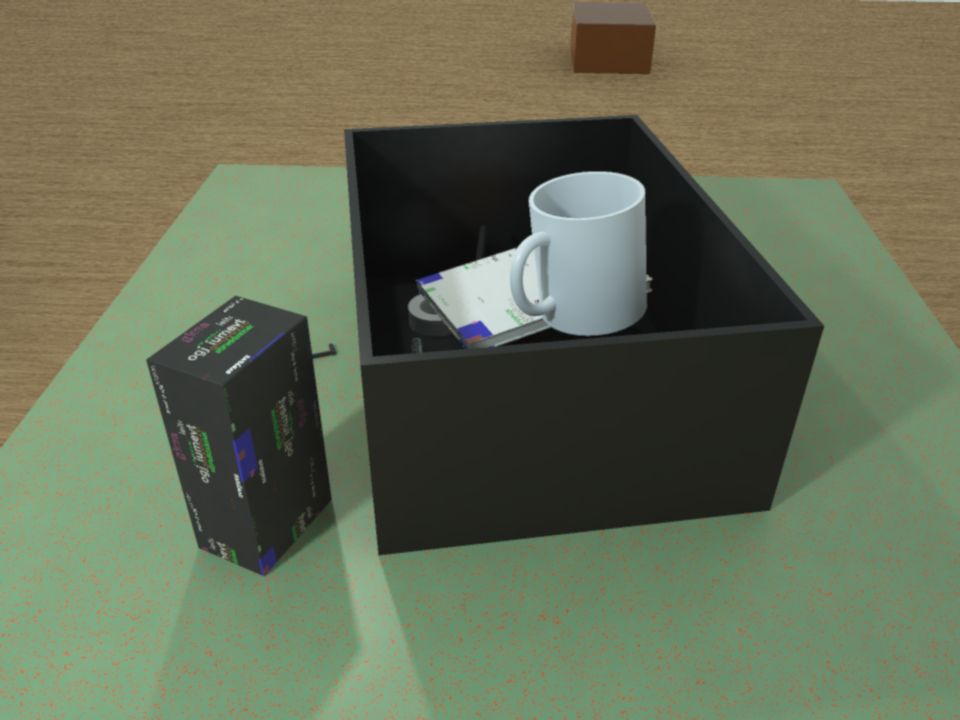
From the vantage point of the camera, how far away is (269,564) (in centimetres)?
59.0

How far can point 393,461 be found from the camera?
55.5 cm

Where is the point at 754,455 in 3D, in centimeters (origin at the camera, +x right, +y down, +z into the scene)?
(19.8, 6.9, 60.6)

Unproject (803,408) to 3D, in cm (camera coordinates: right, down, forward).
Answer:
(28.8, 4.3, 74.6)

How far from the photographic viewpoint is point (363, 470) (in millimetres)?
678

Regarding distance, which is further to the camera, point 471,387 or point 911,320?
point 911,320

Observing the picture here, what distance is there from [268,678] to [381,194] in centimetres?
50.3

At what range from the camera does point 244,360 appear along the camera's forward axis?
510 mm

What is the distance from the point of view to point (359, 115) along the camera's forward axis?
126.72 inches

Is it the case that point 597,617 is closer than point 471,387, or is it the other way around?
point 471,387

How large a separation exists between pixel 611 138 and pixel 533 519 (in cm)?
44.3

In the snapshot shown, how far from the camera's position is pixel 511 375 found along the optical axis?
0.529m

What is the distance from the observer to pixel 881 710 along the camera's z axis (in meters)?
0.510

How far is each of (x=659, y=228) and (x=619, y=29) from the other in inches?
120.35

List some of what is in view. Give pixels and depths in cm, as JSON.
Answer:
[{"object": "box", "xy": [245, 430], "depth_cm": 52.2}]

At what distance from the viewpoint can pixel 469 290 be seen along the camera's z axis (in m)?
0.730

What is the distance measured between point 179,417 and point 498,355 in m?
0.205

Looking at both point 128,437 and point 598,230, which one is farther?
point 128,437
